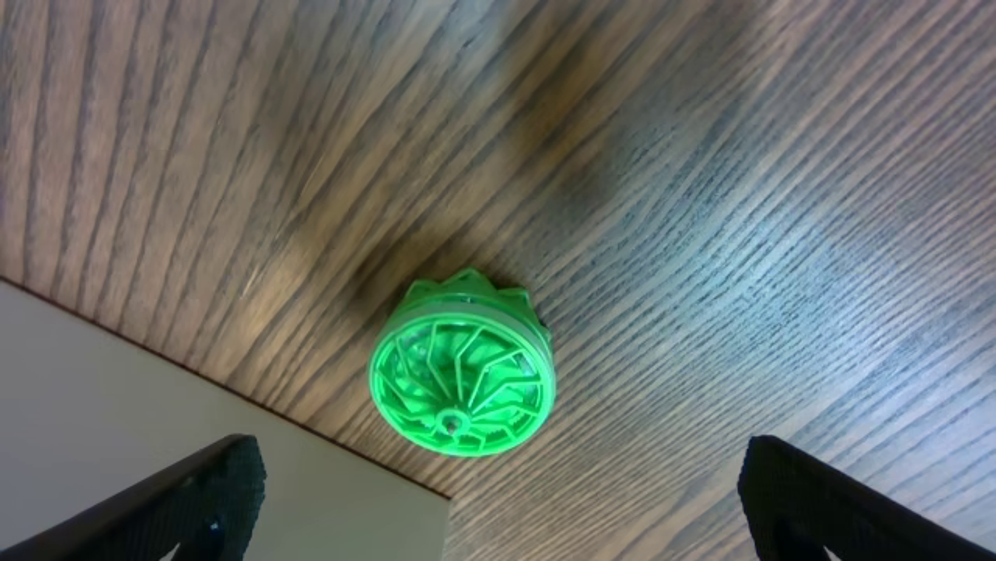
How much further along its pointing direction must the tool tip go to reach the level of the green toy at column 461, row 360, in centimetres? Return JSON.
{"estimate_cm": 3.9}

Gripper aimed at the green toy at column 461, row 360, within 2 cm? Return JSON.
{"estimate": true}

